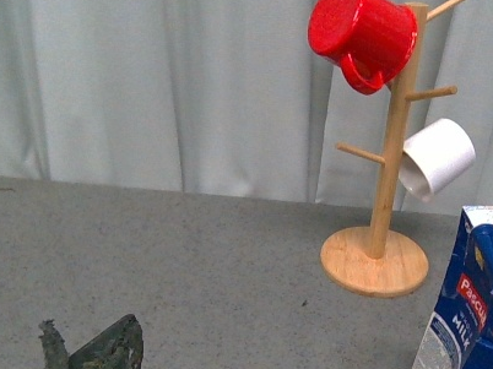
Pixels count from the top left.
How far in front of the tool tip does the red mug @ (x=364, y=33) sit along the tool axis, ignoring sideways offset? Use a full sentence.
The gripper's remaining advance to be level with the red mug @ (x=364, y=33) is 35.4 cm.
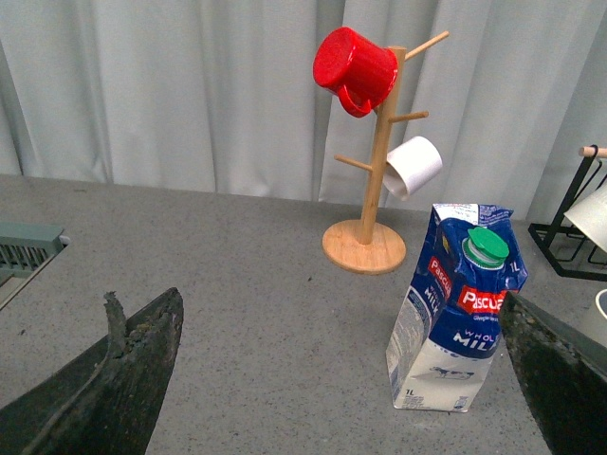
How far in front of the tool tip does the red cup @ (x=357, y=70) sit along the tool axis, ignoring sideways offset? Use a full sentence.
The gripper's remaining advance to be level with the red cup @ (x=357, y=70) is 35.4 cm.
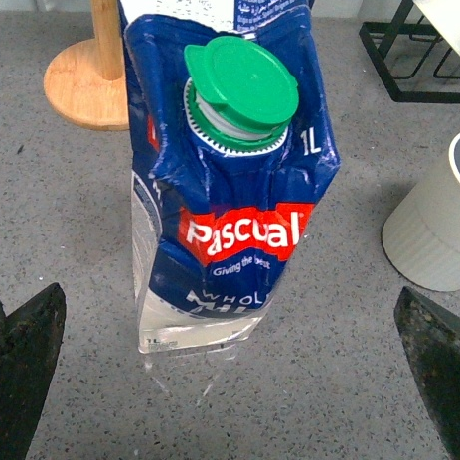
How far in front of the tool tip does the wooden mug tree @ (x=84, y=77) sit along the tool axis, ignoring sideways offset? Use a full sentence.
The gripper's remaining advance to be level with the wooden mug tree @ (x=84, y=77) is 32.8 cm.
